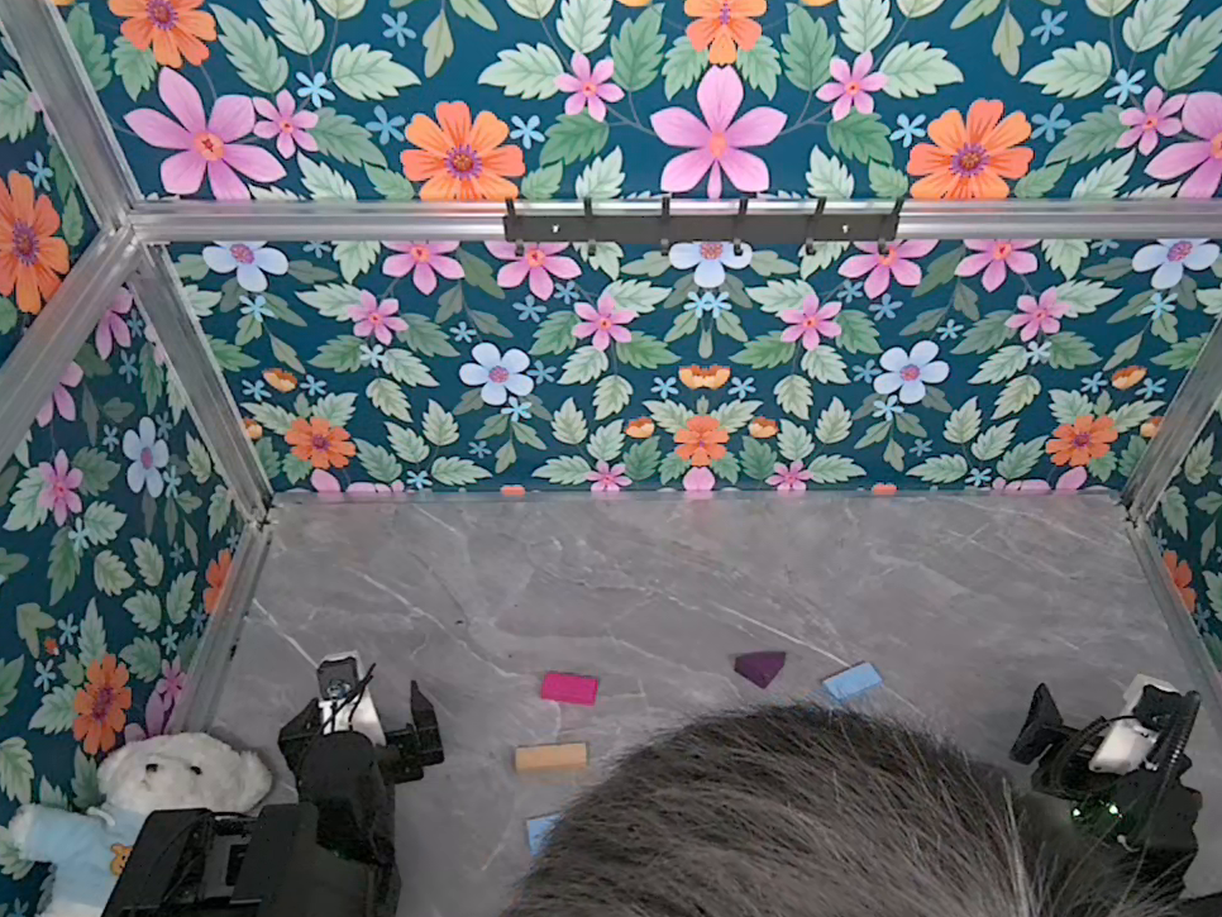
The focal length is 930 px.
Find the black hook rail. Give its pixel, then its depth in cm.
(664, 227), 92.5 cm
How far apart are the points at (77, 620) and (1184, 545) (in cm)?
128.1
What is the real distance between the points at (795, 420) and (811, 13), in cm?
47.1
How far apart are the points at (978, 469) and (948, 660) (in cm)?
30.8
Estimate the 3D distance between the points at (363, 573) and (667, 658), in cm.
39.3
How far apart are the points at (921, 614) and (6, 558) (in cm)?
93.3
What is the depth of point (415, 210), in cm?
95.7
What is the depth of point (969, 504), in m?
1.235
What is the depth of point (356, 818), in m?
0.737
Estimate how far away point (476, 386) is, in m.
1.130
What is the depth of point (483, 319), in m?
1.065
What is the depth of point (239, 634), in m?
1.107
